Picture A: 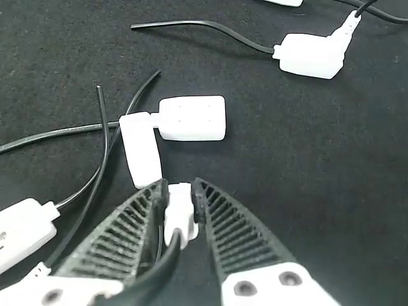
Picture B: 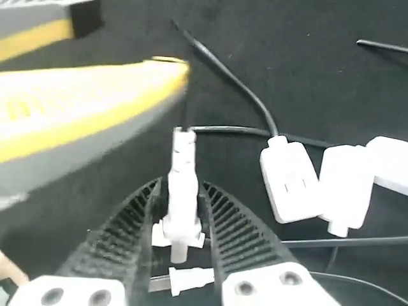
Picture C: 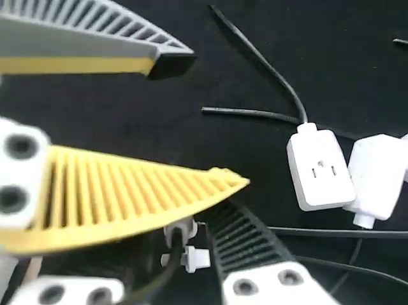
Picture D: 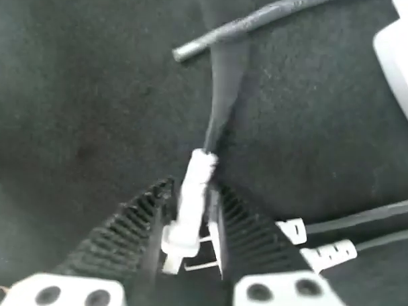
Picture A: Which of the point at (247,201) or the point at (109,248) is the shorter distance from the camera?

The point at (109,248) is closest.

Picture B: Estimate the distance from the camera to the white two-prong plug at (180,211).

About 0.120 m.

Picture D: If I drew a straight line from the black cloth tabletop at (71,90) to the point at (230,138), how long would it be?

Best guess: 0.066 m.

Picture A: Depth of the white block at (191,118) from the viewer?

Depth: 0.208 m.

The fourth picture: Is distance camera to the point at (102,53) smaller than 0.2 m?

Yes

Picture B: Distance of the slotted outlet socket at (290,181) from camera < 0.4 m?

Yes

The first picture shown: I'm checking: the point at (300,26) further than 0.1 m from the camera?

Yes

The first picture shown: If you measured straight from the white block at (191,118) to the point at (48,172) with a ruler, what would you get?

I'd say 0.109 m.

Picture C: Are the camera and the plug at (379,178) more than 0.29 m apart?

No

